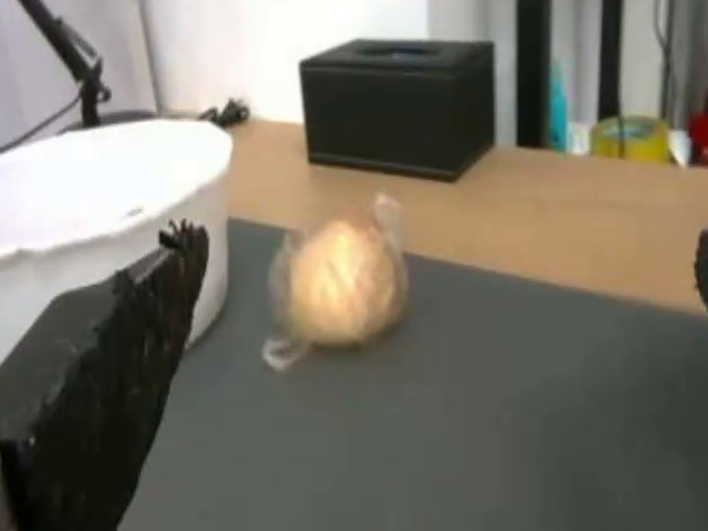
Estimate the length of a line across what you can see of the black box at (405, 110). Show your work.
True size ≈ 22.4 cm
Endpoints: (304, 110), (493, 110)
Size in the image = 493 - 304 = 189 px
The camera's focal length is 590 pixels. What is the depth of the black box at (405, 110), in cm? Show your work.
Depth = focal length · true size / size in the image = 590 · 22.4 / 189 = 69.9 cm
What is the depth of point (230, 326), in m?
0.45
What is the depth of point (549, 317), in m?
0.42
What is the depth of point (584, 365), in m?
0.38
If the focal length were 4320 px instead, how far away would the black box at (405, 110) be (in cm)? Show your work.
Depth = focal length · true size / size in the image = 4320 · 22.4 / 189 = 512.0 cm
